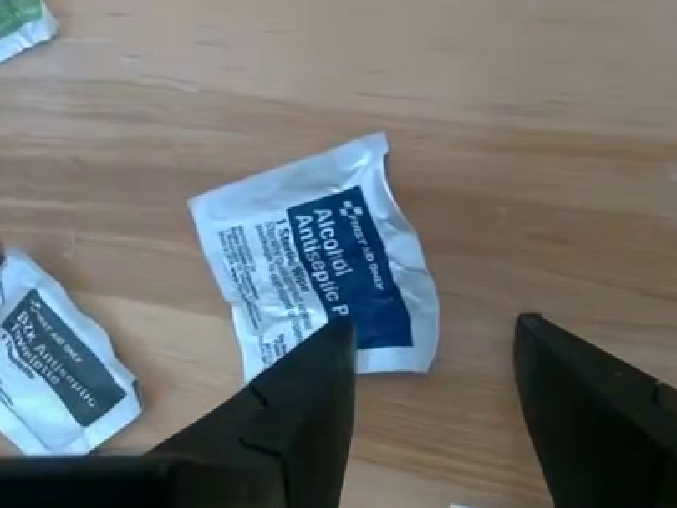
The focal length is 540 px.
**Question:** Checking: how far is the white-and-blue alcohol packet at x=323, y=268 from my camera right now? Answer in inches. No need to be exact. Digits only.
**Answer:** 4

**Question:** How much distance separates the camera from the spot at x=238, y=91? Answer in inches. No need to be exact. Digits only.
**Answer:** 4

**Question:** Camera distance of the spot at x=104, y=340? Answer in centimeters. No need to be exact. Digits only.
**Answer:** 14

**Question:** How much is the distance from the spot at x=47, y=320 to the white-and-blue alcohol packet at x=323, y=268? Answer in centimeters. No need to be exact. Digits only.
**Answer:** 8

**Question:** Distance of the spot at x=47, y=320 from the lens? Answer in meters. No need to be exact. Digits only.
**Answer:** 0.15

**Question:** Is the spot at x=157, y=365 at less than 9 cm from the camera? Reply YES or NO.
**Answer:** NO

